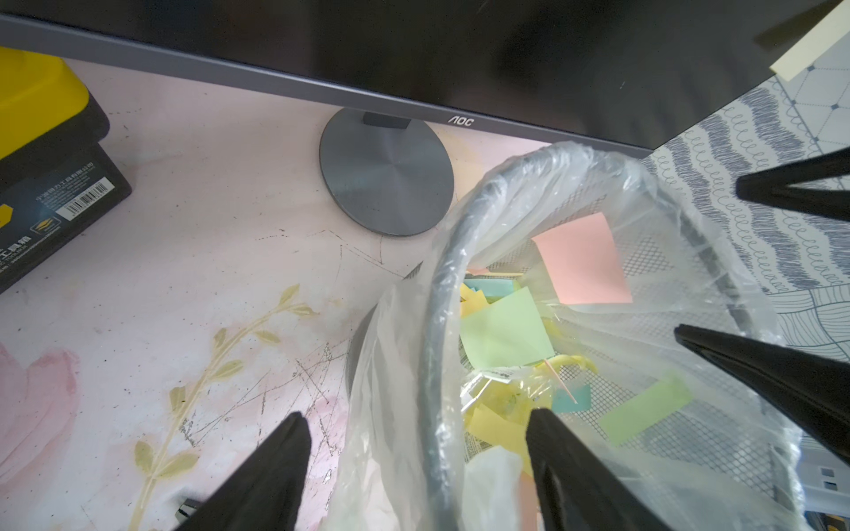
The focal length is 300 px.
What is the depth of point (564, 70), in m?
0.23
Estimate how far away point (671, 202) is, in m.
0.18
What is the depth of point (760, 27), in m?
0.23
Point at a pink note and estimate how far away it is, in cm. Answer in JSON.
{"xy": [577, 248], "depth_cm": 22.3}
